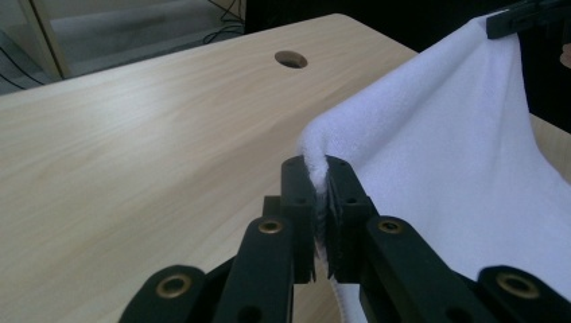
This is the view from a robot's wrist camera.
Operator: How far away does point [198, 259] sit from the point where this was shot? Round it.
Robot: 21 cm
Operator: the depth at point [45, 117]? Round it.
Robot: 27 cm
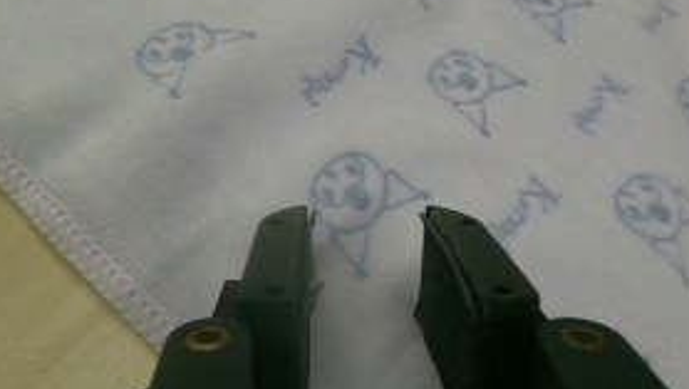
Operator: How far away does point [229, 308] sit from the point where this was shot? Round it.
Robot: 8 cm
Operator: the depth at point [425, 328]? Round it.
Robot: 10 cm
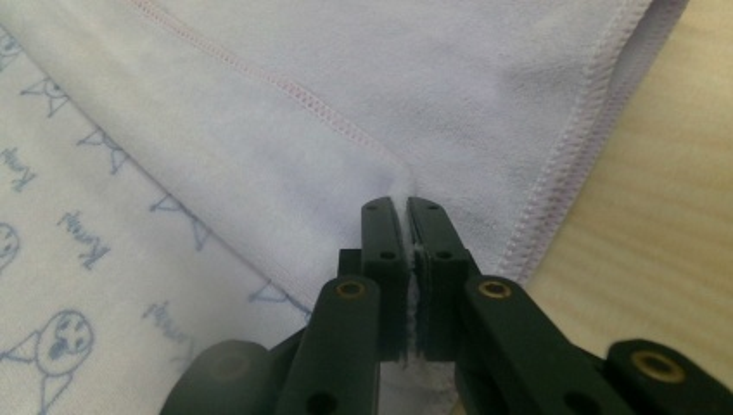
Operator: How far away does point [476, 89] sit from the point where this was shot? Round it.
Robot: 13 cm
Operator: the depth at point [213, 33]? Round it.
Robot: 19 cm
